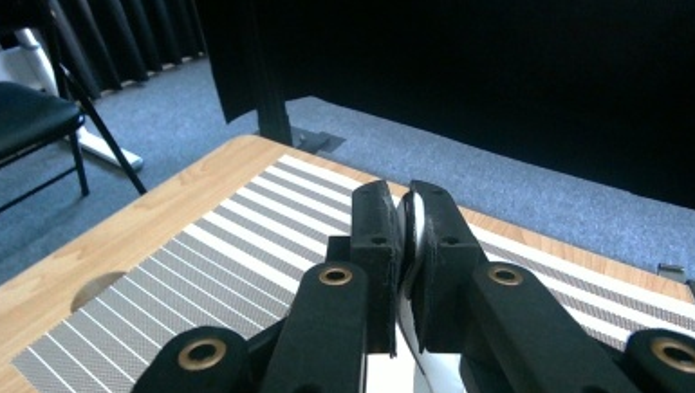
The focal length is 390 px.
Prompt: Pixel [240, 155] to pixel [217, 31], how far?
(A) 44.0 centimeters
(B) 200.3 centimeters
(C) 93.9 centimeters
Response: (C)

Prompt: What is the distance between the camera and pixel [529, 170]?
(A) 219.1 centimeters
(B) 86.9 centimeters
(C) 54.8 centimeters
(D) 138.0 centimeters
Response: (D)

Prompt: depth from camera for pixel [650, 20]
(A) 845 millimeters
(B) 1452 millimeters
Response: (A)

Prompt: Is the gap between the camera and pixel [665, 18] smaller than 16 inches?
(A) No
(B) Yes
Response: (A)

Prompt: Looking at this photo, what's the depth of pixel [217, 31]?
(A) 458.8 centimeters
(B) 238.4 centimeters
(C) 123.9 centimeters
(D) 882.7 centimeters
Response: (C)

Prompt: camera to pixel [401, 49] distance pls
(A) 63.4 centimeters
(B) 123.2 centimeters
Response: (B)

